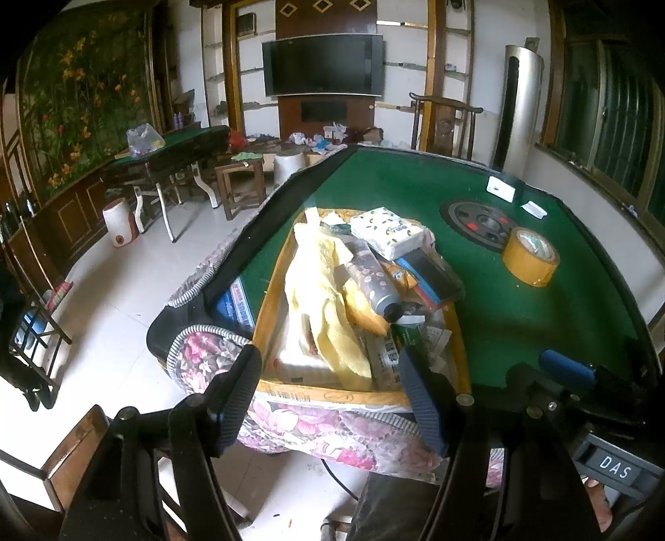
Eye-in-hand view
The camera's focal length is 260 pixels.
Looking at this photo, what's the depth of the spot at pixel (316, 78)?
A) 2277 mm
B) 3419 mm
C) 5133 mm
A
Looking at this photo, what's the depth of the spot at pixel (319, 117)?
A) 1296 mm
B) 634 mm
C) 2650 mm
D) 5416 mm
C
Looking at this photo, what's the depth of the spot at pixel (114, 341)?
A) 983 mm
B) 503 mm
A
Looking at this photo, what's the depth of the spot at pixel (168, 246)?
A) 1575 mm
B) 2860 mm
A
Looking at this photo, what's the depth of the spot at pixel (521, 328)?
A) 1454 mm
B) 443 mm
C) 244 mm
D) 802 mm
C
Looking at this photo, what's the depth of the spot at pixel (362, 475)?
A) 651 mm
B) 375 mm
A
